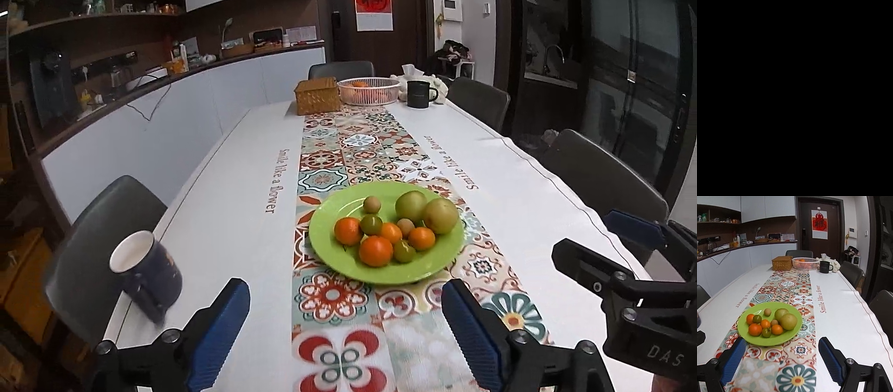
1. How much farther off is the surface at column 776, row 305 than the surface at column 760, row 388? A rough figure will do. Say it as you would aloud.
Twenty-seven centimetres
2. Distance of the surface at column 760, row 388 relative to the surface at column 794, row 248? A rough figure will do. Say it as you would aloud.
Two hundred two centimetres
3. Distance of the surface at column 734, row 248 relative to the surface at column 727, row 222? A rough figure will do. Say it as you would aloud.
Eighty-three centimetres
4. If I'm looking through this camera, how far away is the surface at column 734, row 248? A rough figure will do. Say it as you would aloud.
One hundred forty-two centimetres
5. Which is closest to the camera between the surface at column 790, row 305 and the surface at column 727, row 222?
The surface at column 790, row 305
